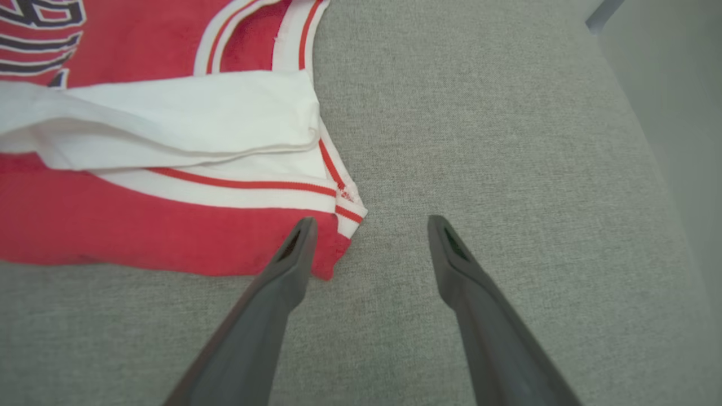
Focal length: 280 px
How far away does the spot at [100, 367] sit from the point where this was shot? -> 108 mm
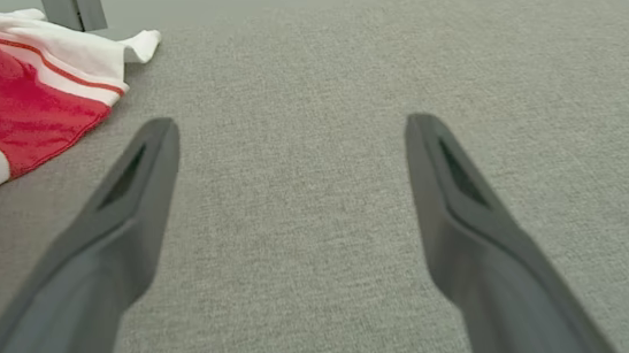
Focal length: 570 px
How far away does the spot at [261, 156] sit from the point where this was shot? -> 301 mm
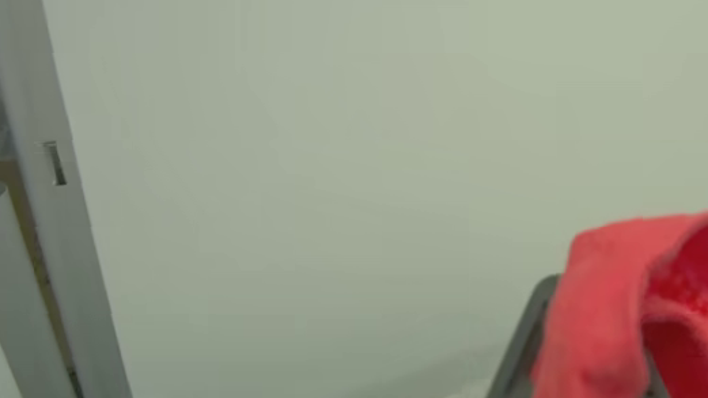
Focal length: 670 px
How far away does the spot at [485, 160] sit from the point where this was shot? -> 741 mm
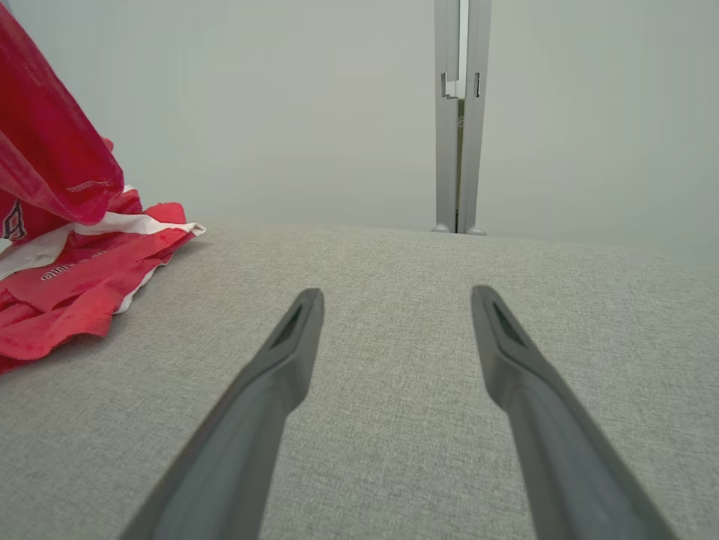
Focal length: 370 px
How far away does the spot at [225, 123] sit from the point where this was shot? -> 782 mm
